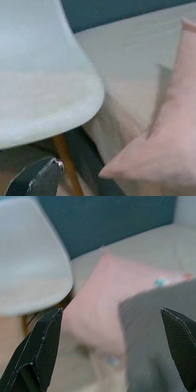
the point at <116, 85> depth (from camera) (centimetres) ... 80.0
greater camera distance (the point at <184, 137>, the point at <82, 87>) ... point at <82, 87>
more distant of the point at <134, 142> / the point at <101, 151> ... point at <101, 151>
